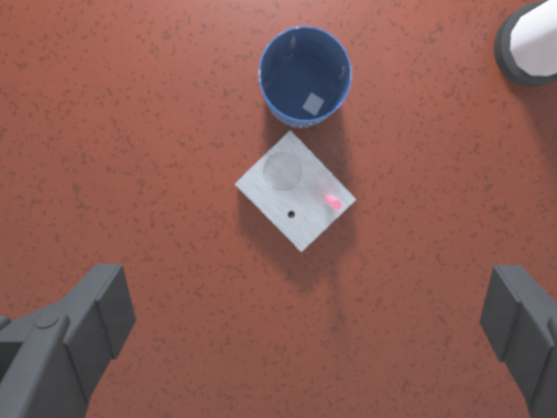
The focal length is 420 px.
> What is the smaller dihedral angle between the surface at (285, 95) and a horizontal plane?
about 0 degrees
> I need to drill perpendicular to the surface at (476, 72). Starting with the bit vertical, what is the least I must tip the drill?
about 0 degrees
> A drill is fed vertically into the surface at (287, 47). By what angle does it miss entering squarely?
about 88 degrees
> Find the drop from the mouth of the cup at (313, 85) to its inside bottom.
about 0.080m
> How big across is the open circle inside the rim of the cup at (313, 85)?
about 0.085m
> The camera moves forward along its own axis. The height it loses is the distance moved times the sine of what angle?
about 84 degrees
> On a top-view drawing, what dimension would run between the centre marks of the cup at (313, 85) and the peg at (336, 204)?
about 0.125m
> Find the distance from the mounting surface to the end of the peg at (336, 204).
about 0.068m
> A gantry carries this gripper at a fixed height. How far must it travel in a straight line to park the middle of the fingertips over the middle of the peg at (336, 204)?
about 0.045m
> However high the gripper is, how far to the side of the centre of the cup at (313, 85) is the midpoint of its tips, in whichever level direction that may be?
about 0.124m
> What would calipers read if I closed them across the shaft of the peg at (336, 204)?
about 0.010m
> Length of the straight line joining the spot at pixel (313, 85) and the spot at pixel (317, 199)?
about 0.131m
